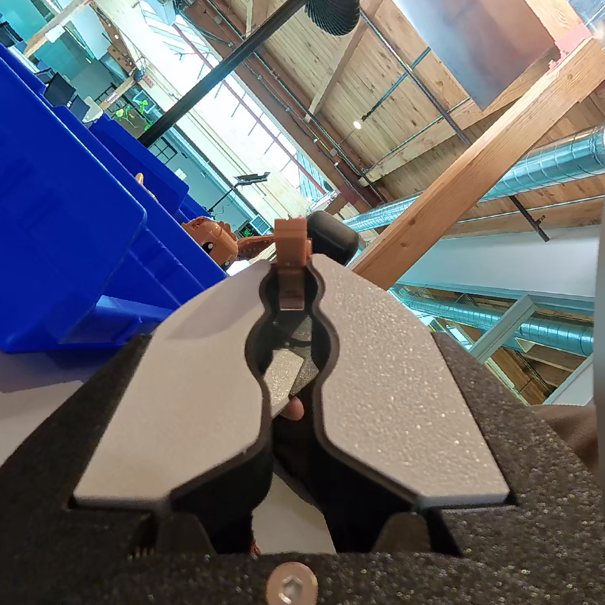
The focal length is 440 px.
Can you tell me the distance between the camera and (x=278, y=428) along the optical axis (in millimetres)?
454

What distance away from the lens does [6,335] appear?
215 millimetres

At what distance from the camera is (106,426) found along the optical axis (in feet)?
0.243

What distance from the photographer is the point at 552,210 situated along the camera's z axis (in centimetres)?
389.4

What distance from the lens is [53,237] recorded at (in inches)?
8.40

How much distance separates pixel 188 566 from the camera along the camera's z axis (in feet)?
0.171

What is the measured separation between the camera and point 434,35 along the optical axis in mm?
2087

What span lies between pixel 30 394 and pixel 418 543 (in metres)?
0.212

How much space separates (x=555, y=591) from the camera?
2.13 inches

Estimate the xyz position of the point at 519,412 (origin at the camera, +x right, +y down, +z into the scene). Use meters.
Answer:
(0.038, 0.019, 0.078)

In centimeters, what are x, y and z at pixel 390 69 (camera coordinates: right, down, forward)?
(88.7, -234.4, 435.1)

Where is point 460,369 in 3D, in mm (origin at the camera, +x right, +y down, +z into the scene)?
(31, 13, 87)

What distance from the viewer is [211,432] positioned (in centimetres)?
7.3
